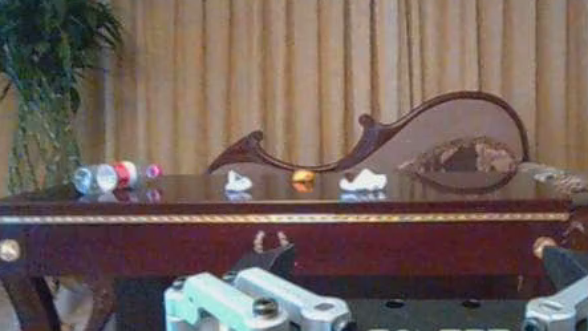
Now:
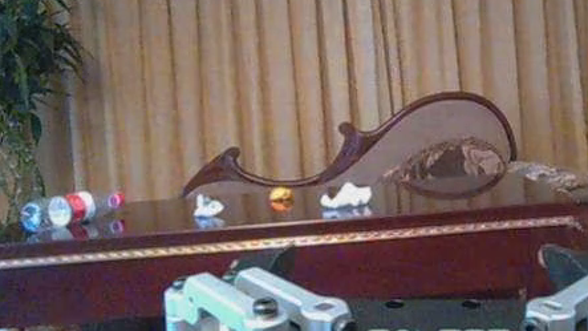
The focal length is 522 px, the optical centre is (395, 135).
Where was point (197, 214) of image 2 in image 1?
[227, 188]
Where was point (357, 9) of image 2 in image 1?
[384, 6]
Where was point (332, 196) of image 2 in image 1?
[350, 180]
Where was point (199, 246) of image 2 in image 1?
[229, 216]
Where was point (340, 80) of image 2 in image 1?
[363, 73]
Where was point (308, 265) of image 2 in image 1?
[325, 241]
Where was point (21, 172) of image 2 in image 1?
[60, 141]
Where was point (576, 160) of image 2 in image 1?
out of view
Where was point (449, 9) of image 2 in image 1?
[473, 11]
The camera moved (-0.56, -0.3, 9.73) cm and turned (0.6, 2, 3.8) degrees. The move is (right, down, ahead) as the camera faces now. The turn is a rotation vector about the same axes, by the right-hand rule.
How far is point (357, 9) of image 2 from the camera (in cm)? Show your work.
Same point in image 1: (384, 6)
Lens distortion: small
Corrected for the turn = (384, 6) rotated by (-0.6, -2, -3.8) degrees = (357, 13)
Shift in y = 13 - 9 = 4 px, too small to triangulate
Estimated depth ≈ 301.3 cm
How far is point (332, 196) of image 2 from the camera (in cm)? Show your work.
Same point in image 1: (350, 180)
Lens distortion: small
Corrected for the turn = (350, 180) rotated by (-0.6, -2, -3.8) degrees = (335, 189)
Shift in y = 189 - 196 = -7 px, too small to triangulate
Estimated depth ≈ 114.3 cm
